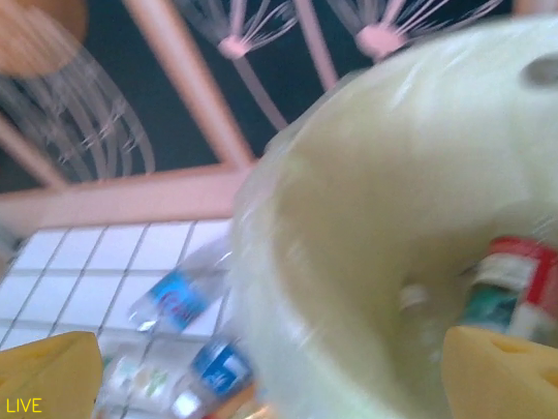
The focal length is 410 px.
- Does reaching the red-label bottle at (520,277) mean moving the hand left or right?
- right
